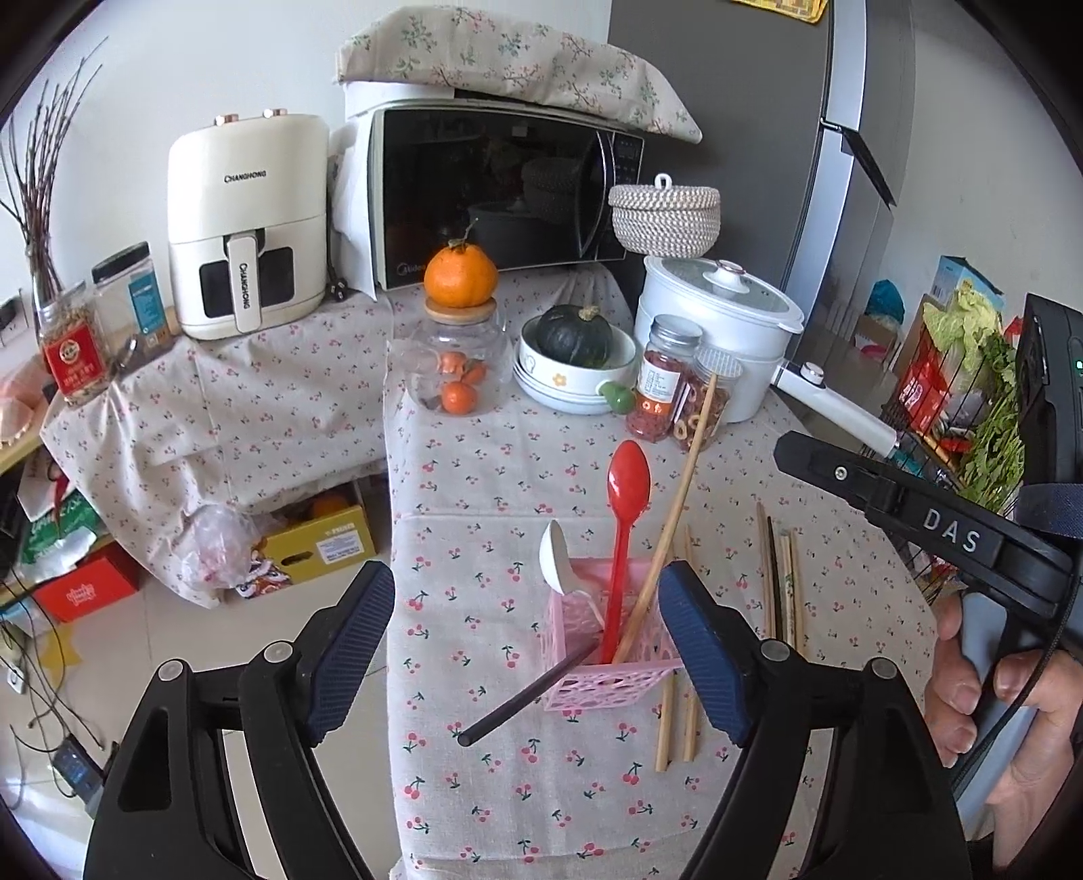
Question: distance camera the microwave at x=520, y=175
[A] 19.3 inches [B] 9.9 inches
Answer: A

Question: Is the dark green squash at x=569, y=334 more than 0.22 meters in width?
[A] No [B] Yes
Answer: A

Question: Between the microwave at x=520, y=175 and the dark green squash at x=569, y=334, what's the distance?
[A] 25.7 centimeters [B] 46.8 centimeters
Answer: A

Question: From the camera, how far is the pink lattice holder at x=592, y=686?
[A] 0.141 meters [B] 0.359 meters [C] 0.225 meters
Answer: C

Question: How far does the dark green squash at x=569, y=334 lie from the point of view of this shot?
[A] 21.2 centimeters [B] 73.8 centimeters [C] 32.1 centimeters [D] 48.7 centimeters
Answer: D

